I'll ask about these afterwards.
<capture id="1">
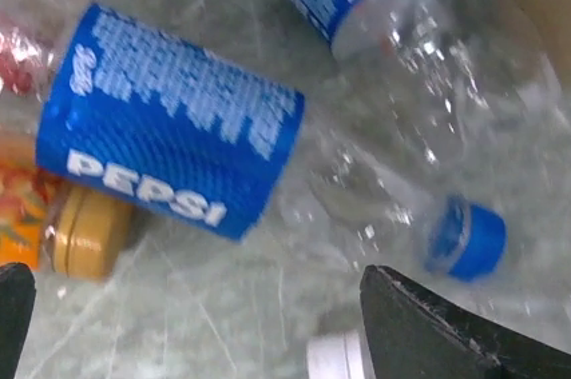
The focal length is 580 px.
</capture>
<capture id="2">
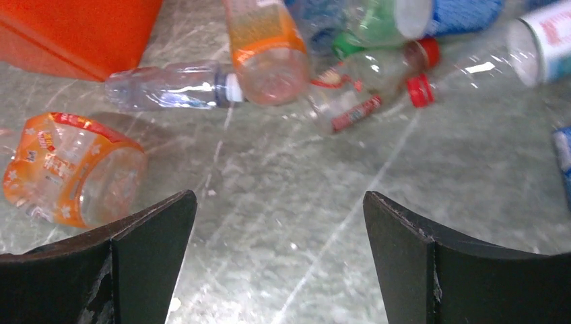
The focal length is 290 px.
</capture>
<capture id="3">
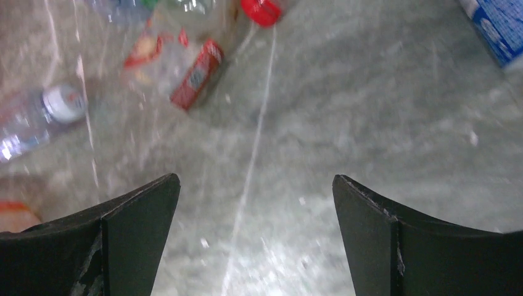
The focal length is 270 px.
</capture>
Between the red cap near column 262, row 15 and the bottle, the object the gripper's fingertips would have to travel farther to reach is the bottle.
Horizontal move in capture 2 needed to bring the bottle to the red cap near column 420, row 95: right.
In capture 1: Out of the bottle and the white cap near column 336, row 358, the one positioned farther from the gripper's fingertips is the bottle.
